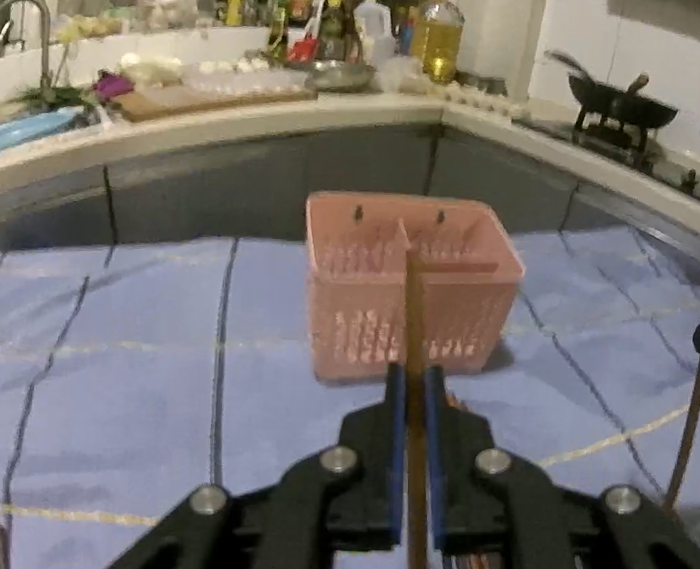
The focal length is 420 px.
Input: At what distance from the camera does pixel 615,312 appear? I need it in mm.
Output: 436
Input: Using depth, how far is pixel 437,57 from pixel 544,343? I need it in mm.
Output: 974
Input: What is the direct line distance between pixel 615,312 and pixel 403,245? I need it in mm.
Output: 301
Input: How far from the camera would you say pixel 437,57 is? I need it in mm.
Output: 1051
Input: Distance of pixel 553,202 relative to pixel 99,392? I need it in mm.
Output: 827
